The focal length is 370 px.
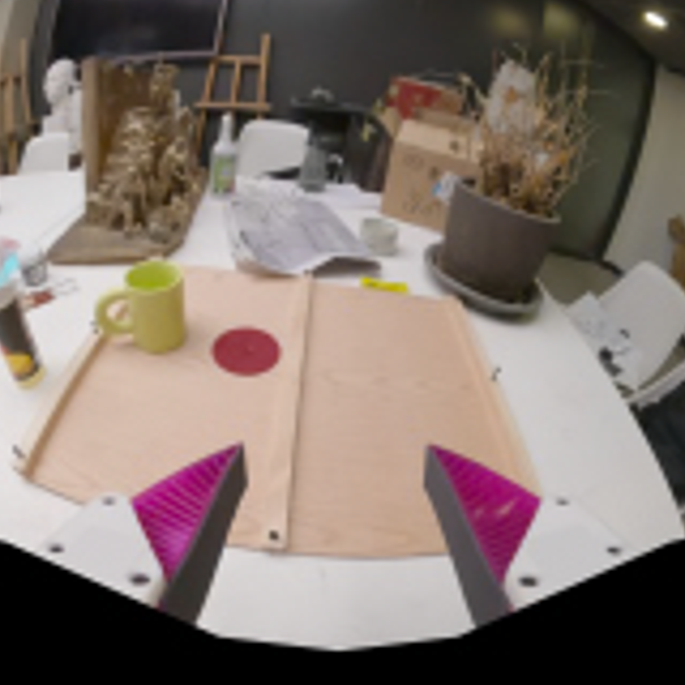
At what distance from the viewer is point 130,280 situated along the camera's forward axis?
41.7 cm

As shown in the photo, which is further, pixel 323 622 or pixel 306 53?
pixel 306 53

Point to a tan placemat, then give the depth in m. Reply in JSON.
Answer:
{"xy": [288, 413], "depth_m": 0.400}

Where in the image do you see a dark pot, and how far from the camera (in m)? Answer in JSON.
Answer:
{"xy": [498, 237], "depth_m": 0.599}

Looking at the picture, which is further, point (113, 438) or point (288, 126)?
point (288, 126)

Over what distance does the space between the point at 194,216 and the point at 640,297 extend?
1.575 m

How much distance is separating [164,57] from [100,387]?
2456 mm

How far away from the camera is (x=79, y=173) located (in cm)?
99.0

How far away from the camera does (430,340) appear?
57.3 cm

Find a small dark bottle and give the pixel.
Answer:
(19, 336)

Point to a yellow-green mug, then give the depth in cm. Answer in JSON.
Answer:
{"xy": [147, 306], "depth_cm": 39.7}

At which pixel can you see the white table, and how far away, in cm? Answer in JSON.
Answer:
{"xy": [331, 571], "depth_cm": 28.6}

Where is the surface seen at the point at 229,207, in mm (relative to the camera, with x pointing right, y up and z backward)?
(-276, 322, -834)

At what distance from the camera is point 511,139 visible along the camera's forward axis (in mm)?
585

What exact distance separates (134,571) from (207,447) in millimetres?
315

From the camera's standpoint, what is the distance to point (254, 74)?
1940mm

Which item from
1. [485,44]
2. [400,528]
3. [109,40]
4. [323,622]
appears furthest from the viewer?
[485,44]

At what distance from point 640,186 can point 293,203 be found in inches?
162.67

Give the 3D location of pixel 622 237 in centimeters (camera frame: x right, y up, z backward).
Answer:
(319.0, 110.3, -320.8)

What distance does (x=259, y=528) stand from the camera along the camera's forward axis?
304mm

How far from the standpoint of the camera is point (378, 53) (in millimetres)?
1935

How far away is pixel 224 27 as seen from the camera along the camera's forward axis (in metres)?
1.690

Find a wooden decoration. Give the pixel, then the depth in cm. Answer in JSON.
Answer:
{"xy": [143, 160], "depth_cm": 55.5}
